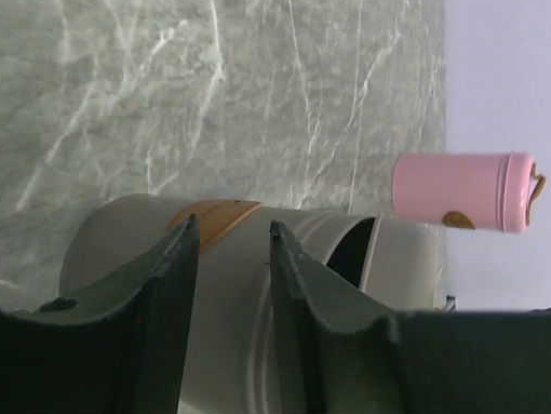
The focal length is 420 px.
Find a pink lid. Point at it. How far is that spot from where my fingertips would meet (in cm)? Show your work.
Where the fingertips would meet: at (233, 229), depth ≈ 14.9 cm
Pink lid: at (524, 184), depth ≈ 51.1 cm
Ahead = object depth - fingertip depth = 51.1 - 14.9 = 36.2 cm
Right of the fingertips ≈ 34.1 cm
Down from the fingertips ≈ -1.1 cm
Total distance = √(ahead² + right² + down²) = √(36.2² + 34.1² + (-1.1)²) = 49.7 cm
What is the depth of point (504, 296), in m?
0.846
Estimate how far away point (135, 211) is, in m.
0.240
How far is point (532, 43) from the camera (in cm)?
75.5
